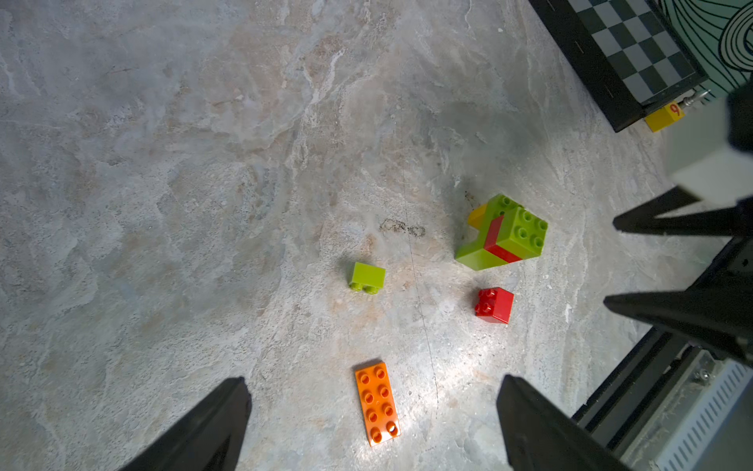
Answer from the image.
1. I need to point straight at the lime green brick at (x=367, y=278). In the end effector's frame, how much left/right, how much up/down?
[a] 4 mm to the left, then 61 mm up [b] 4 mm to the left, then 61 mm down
[b] 4 mm to the left, then 61 mm down
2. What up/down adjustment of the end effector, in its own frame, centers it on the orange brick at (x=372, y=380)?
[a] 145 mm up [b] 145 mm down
[b] 145 mm down
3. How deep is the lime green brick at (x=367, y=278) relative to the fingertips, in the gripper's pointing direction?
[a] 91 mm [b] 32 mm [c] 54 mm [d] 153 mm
[d] 153 mm
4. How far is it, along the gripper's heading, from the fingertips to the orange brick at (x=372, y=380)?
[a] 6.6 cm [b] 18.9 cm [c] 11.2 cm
[c] 11.2 cm
